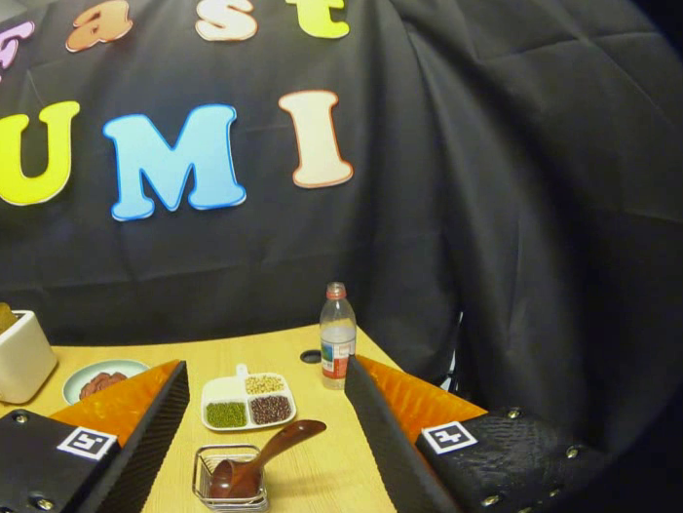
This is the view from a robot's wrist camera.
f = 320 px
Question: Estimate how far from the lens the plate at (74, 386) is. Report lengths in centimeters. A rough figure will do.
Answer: 39 cm

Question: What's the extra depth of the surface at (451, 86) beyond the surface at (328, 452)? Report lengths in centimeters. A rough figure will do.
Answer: 36 cm

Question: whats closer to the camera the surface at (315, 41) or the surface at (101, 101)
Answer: the surface at (101, 101)

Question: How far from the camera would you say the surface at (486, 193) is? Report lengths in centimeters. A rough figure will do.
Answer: 70 cm

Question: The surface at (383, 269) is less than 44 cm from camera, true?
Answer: no

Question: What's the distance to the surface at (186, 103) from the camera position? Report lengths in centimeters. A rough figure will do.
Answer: 63 cm

